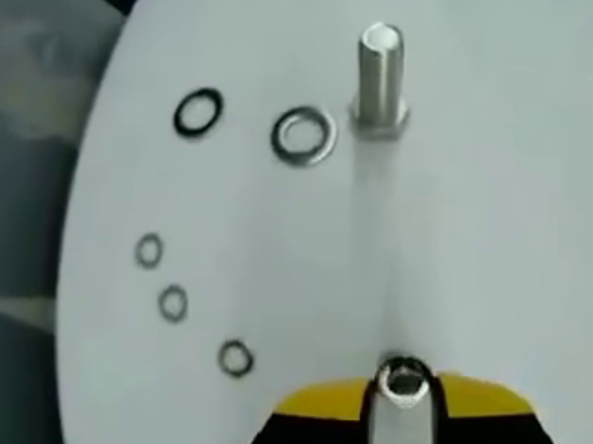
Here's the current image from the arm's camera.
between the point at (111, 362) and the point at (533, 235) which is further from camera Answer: the point at (111, 362)
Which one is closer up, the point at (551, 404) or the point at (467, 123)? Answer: the point at (551, 404)
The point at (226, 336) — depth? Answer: 18.7 cm
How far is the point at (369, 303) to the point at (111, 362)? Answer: 15.1 cm
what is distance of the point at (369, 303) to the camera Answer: 17.8 cm
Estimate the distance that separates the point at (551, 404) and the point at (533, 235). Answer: 8.8 cm
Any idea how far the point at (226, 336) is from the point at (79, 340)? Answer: 10.2 cm
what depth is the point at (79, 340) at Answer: 20.4 cm
